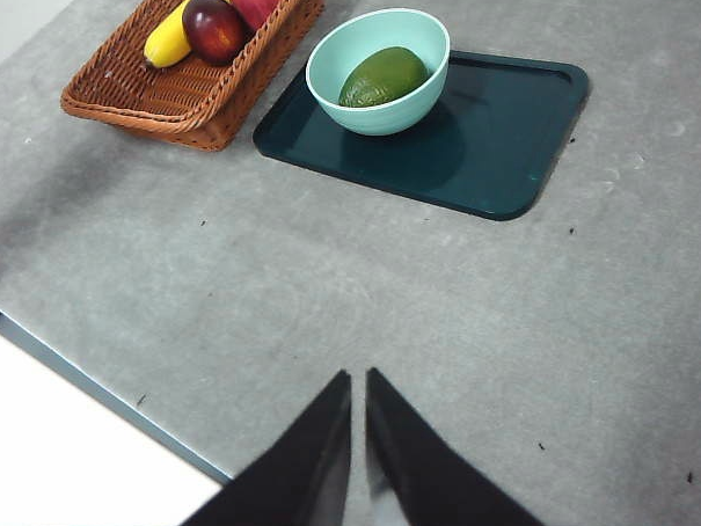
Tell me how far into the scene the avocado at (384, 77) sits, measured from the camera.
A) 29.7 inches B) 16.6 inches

B

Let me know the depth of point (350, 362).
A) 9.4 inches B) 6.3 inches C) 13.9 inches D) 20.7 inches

C

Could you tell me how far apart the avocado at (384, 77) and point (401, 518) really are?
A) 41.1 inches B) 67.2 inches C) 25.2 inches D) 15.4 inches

D

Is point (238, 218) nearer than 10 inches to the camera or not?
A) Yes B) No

B

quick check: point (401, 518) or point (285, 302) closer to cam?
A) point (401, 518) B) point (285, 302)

A

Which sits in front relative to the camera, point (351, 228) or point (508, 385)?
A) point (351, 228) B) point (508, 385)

B

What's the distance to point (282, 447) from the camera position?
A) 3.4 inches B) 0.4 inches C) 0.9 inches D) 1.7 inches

A

